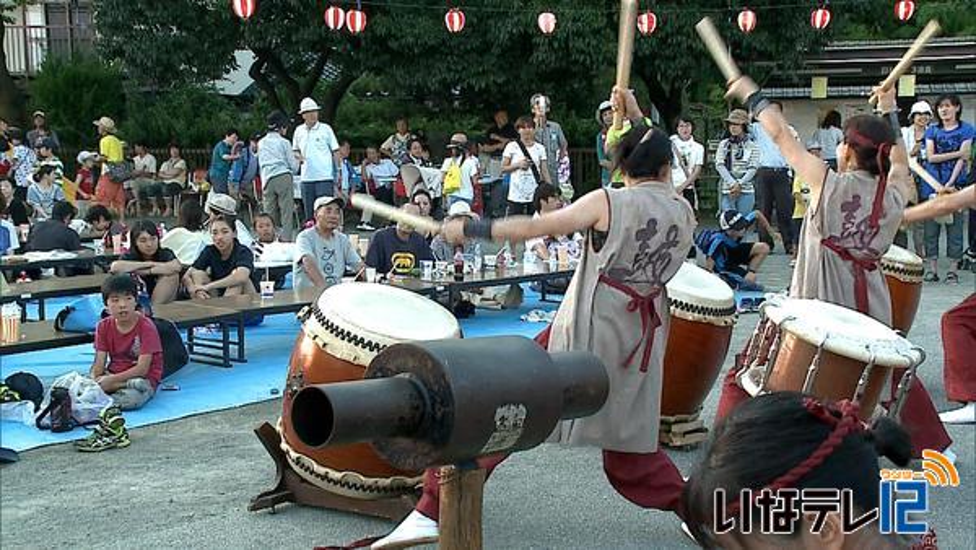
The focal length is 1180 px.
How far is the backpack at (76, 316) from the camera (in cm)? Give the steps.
Endpoints: (57, 314), (103, 314)
Actual size ~ 26.4 cm
Size in the image = 103 - 57 = 46 px
Distance = focal length * actual size / size in the image = 1180 * 26.4 / 46 = 677.2 cm
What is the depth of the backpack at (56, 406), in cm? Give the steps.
Endpoints: (56, 386), (56, 432)
Actual size ~ 23.6 cm
Size in the image = 432 - 386 = 46 px
Distance = focal length * actual size / size in the image = 1180 * 23.6 / 46 = 605.4 cm
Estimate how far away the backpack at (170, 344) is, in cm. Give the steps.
Endpoints: (158, 317), (169, 377)
Actual size ~ 35.8 cm
Size in the image = sqrt((169 - 158)**2 + (377 - 317)**2) = 61 px
Distance = focal length * actual size / size in the image = 1180 * 35.8 / 61 = 692.5 cm
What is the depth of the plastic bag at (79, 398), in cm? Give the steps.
Endpoints: (53, 382), (101, 416)
Actual size ~ 30.8 cm
Size in the image = sqrt((101 - 53)**2 + (416 - 382)**2) = 59 px
Distance = focal length * actual size / size in the image = 1180 * 30.8 / 59 = 616.0 cm
